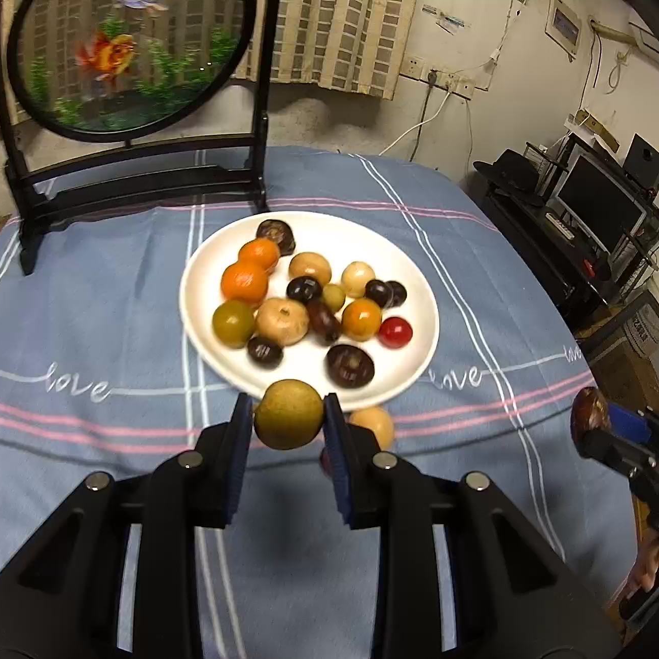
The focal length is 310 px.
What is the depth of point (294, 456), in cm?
22.8
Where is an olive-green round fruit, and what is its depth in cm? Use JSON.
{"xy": [290, 410], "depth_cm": 11.3}
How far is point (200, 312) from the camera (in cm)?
27.8
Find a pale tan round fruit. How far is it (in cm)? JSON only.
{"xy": [374, 419], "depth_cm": 21.9}
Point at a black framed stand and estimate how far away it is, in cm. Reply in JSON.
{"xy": [39, 211], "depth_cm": 32.5}
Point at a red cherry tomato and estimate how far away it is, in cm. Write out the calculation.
Location: (394, 332)
Endpoints: (389, 347), (401, 317)
Size in the image = sqrt((401 - 389)^2 + (347 - 317)^2) = 32 px
Actual size ≈ 3.0 cm
Distance = focal length * actual size / size in the image = 310 * 3.0 / 32 = 29.1 cm
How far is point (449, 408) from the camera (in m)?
0.259
